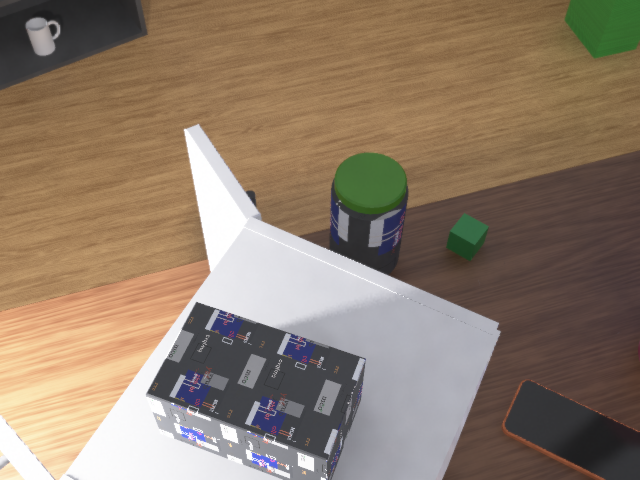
Prompt: Depth to the box at (257, 395), please. In centimeters, please. Number only.
Response: 48.5

Prompt: Out of the jar at (368, 210) and point (73, 68), which one is the farther away?
Response: point (73, 68)

Prompt: How much distance separates the camera from the block at (467, 237) (centimeters)? Number only.
Response: 94.1

Prompt: Please determine how far apart the jar at (368, 210) and the block at (467, 237) are. In centimeters, please. Number only.
Response: 16.9

Prompt: Depth of point (530, 46) from the viewer (centimeters)? Number only.
Response: 260.5

Prompt: How far away from the viewer does point (420, 191) sit (centimeters)? Number only.
Response: 223.8

